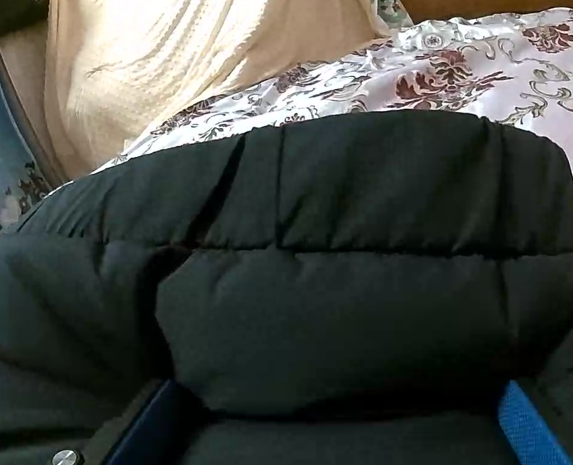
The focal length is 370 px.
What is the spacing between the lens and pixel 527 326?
87mm

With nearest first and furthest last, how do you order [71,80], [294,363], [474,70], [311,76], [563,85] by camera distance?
1. [294,363]
2. [563,85]
3. [474,70]
4. [311,76]
5. [71,80]

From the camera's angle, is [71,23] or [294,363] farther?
[71,23]

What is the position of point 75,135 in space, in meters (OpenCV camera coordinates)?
(-0.698, -0.332, 1.048)

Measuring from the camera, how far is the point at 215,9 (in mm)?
910

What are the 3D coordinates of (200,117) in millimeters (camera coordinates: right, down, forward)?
(-174, -229, 697)

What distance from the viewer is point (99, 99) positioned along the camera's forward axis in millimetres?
955

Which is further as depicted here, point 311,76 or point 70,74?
point 70,74

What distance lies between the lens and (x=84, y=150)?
1.066 metres

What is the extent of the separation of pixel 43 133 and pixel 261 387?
1.407m

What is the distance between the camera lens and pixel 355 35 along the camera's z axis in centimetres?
106.8

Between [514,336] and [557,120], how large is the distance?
0.287 metres

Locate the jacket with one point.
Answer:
(371, 312)

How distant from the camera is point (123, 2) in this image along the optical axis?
3.292 ft

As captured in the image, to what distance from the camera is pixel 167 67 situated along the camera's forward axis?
3.071ft

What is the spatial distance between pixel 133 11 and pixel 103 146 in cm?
45.9

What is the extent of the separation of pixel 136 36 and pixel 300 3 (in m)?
0.496

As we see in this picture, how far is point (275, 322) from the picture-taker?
99 millimetres
